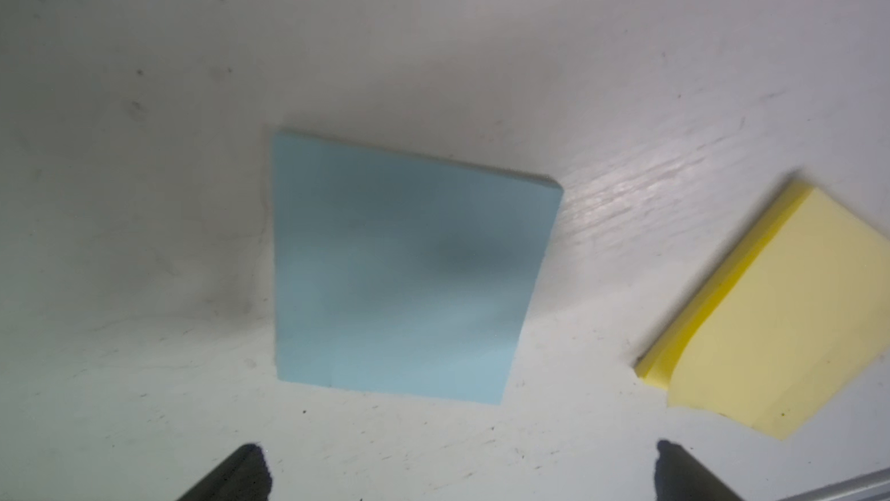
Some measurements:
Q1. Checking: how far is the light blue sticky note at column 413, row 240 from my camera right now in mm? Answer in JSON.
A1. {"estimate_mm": 113}

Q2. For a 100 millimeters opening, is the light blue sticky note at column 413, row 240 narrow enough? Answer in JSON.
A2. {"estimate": true}

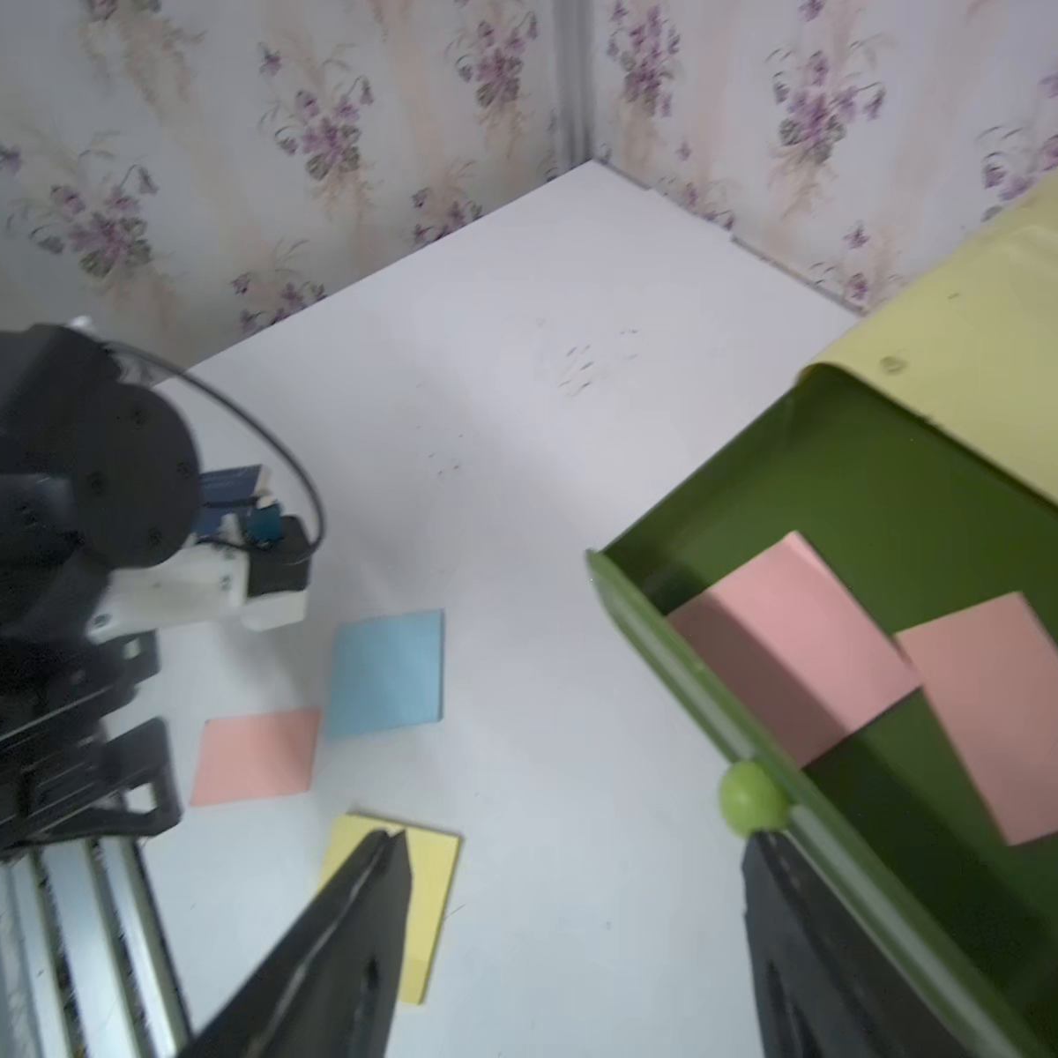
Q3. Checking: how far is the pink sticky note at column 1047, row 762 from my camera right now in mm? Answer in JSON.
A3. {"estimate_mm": 215}

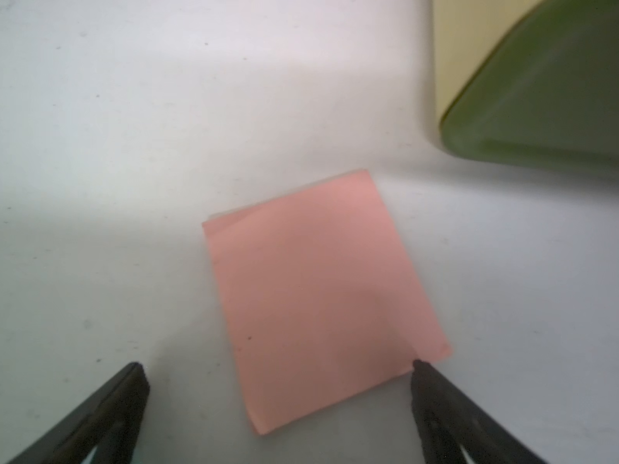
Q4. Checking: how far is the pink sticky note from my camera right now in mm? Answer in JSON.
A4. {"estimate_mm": 101}

